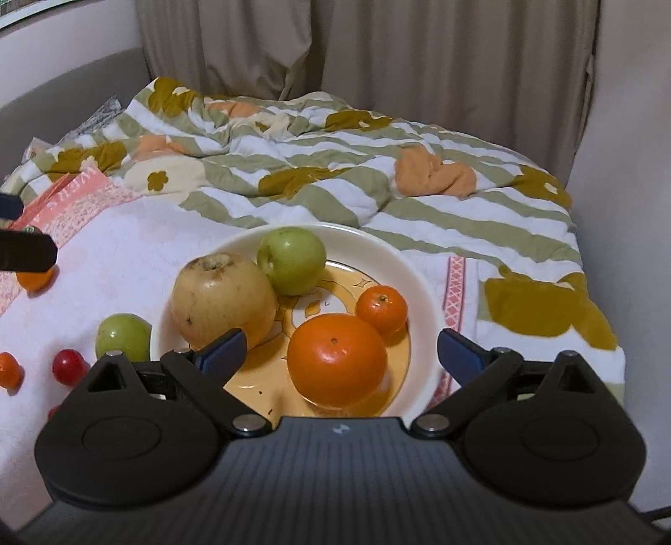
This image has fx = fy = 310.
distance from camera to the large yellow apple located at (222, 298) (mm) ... 176
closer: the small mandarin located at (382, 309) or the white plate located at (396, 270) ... small mandarin
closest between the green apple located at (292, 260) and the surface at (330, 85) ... green apple located at (292, 260)
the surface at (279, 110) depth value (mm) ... 1078
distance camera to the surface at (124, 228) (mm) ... 322
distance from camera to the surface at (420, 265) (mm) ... 297
